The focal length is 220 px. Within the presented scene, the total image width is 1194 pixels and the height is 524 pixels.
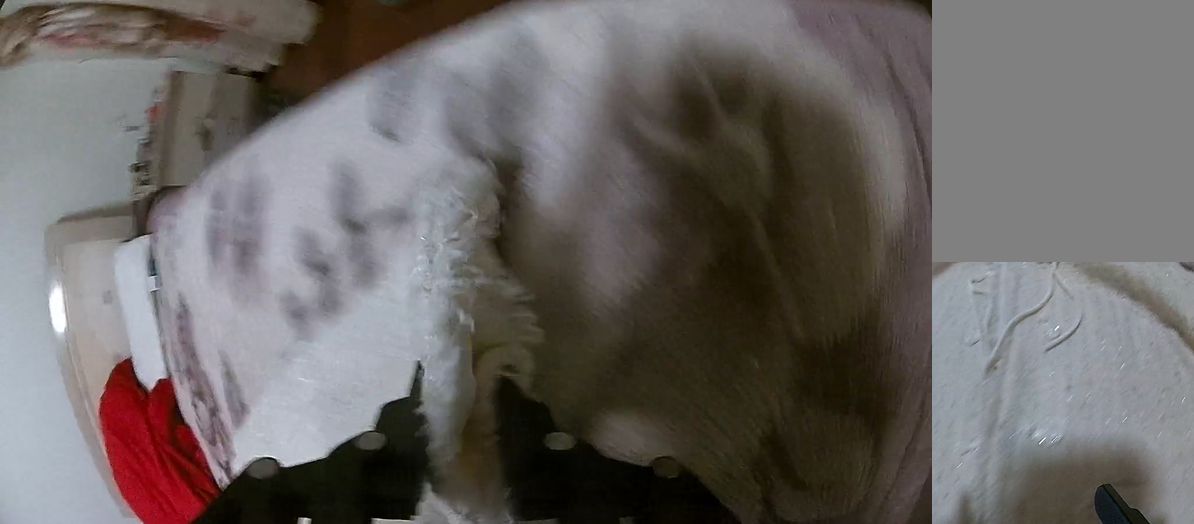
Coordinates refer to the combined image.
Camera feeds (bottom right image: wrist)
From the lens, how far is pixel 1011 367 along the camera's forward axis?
18.1 centimetres

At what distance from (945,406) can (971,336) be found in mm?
75

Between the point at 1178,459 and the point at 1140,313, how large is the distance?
0.444 ft

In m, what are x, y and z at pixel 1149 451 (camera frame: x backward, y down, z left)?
(-0.151, 0.041, -0.068)

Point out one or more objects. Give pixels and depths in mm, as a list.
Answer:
- big white fluffy garment [1004,377]: 178 mm

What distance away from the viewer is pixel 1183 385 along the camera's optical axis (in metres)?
0.17

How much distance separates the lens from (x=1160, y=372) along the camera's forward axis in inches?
6.83

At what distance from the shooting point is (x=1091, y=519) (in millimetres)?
137

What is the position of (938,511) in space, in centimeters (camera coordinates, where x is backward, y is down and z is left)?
(-13.6, 9.7, 9.8)

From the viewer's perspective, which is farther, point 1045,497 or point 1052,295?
point 1052,295

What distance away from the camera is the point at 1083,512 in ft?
0.46

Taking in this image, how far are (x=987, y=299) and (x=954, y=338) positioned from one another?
5.9 centimetres

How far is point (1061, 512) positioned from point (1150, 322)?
0.18 m

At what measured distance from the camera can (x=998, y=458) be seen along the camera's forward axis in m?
0.15

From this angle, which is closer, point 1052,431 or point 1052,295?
point 1052,431

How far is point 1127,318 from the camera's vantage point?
19.4cm

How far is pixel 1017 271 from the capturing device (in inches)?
9.04

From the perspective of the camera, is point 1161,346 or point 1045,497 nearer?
point 1045,497
